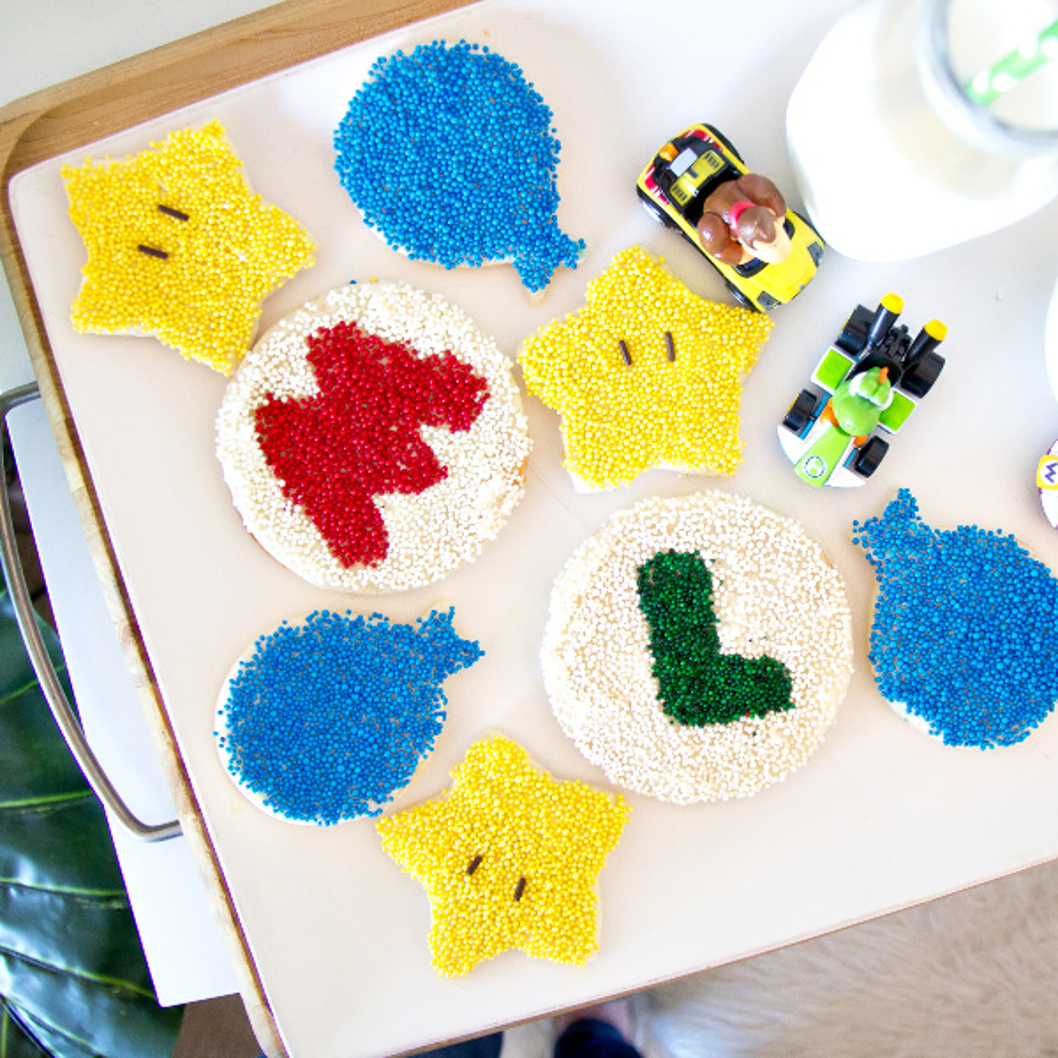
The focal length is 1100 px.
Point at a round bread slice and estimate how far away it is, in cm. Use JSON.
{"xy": [697, 667], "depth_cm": 30.8}
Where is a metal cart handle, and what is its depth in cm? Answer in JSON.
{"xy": [30, 623], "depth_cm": 30.1}
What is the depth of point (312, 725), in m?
0.303
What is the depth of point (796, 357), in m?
0.313
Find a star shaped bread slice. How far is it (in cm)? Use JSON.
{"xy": [180, 245], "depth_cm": 30.0}
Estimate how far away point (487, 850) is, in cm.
30.3
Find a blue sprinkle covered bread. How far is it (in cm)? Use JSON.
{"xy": [337, 713], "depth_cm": 30.3}
